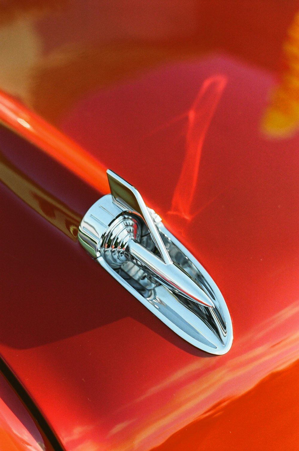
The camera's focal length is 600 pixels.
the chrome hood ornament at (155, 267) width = 81 millimetres.
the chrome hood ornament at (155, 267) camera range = 689 millimetres.
